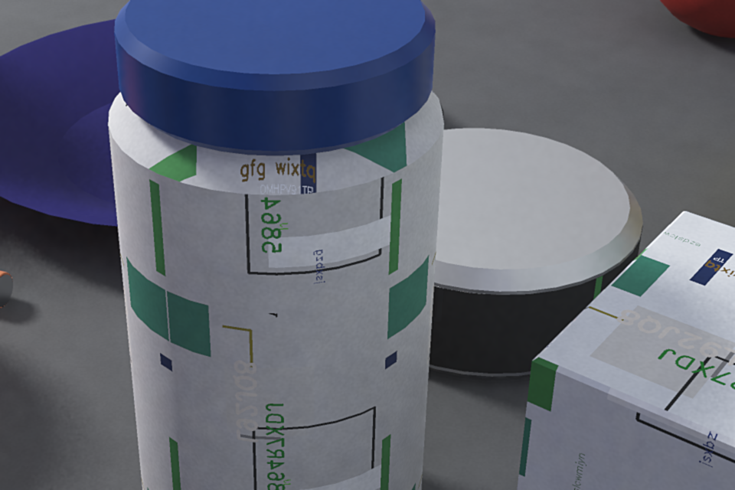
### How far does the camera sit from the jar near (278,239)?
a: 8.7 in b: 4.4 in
a

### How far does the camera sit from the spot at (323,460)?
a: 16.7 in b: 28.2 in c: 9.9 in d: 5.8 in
c

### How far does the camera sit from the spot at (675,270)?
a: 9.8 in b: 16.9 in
a

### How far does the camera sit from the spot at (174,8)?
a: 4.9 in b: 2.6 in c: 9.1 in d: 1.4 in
c

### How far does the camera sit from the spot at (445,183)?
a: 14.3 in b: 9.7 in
a

